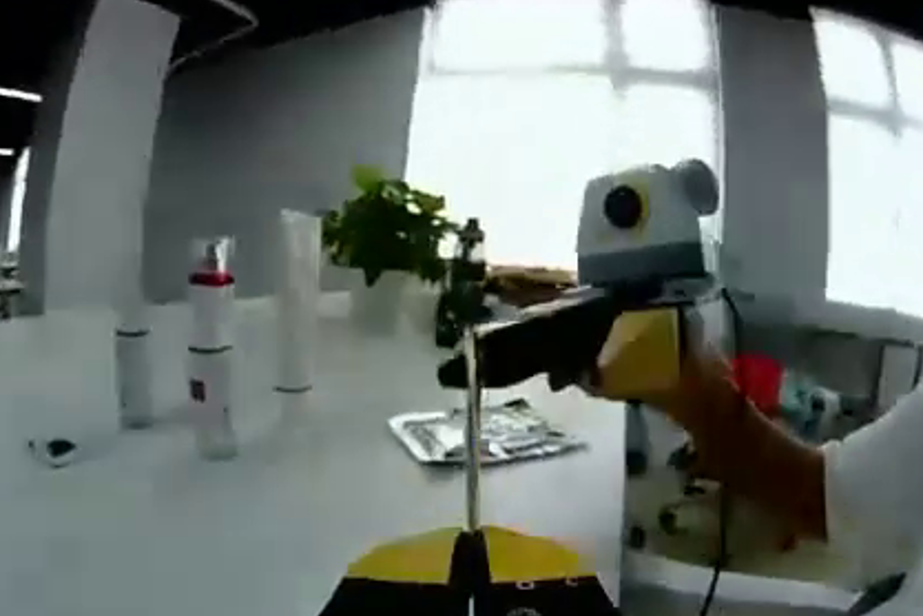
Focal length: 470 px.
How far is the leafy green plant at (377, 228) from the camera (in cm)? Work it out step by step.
Physical size: about 26.6 cm
Endpoints: (334, 210), (438, 255)
Size in the image = sqrt((438 - 334)^2 + (255 - 210)^2) = 113 px
Distance = focal length * physical size / size in the image = 470 * 26.6 / 113 = 110.6 cm
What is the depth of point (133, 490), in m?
0.24
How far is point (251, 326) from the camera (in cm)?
90.7
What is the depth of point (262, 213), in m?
2.87
